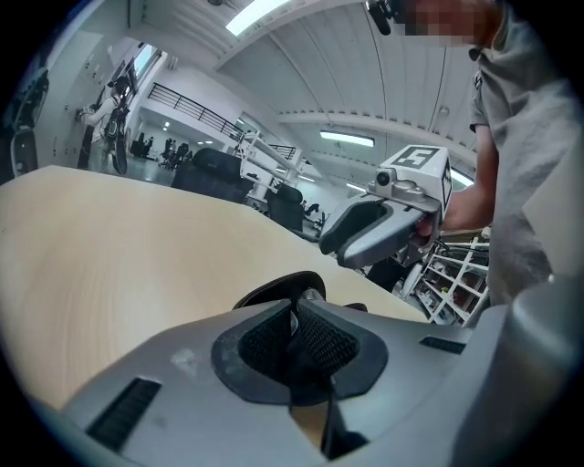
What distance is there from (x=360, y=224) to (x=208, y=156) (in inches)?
39.80

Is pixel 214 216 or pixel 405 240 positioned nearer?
pixel 405 240

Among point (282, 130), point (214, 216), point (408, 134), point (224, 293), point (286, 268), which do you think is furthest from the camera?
point (282, 130)

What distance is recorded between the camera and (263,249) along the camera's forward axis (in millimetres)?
357

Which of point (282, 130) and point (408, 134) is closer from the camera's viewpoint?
point (408, 134)

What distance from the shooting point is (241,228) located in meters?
0.421

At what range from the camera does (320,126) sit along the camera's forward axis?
8.821 ft

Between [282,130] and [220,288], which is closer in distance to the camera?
[220,288]

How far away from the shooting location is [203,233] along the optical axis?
0.280m

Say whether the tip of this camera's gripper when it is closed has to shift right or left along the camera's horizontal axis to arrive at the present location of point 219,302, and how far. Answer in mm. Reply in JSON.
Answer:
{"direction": "left", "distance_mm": 103}

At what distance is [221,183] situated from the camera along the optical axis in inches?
32.08

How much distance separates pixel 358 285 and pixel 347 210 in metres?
0.313

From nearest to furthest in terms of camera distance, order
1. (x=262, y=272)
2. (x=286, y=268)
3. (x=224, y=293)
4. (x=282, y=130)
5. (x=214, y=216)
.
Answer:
1. (x=224, y=293)
2. (x=262, y=272)
3. (x=286, y=268)
4. (x=214, y=216)
5. (x=282, y=130)

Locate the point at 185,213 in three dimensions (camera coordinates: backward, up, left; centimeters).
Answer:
(-32.0, 5.2, 30.1)

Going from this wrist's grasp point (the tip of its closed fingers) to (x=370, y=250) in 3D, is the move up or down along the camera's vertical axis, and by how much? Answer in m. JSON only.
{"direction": "up", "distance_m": 0.038}

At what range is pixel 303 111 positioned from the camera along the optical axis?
2.463m

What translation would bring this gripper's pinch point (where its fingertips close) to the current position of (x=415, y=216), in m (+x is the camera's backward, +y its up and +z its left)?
(-0.004, 0.070, -0.115)

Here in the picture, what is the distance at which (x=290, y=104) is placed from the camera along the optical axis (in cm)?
233.5

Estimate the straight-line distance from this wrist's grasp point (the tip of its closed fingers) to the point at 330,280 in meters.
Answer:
0.263

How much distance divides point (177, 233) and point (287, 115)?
3.797m

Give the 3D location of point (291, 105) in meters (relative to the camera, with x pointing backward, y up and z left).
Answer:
(-2.357, 2.773, 0.078)

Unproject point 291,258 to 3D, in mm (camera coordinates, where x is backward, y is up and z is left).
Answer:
(-378, -72, 10)

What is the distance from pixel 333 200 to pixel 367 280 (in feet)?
14.577

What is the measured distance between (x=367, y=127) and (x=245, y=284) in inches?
114.59

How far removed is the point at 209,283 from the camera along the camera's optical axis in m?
0.169

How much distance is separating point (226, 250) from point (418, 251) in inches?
12.92

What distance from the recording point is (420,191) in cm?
11.9
